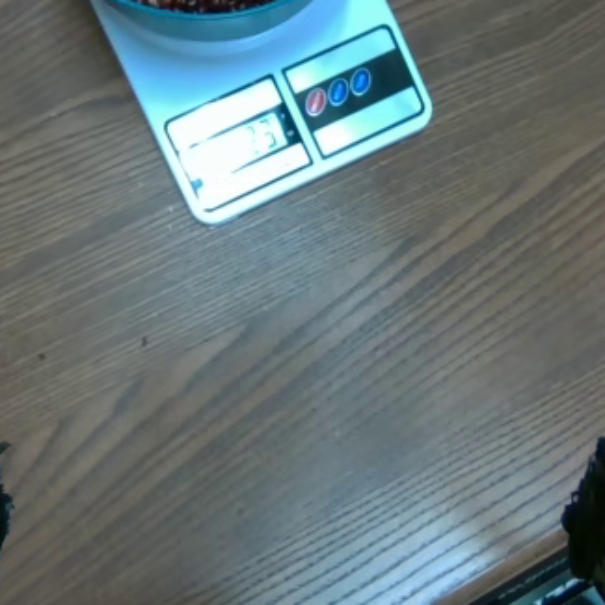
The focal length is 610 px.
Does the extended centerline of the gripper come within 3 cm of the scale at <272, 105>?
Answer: Yes
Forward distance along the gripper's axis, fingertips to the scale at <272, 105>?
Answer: 0.276 m
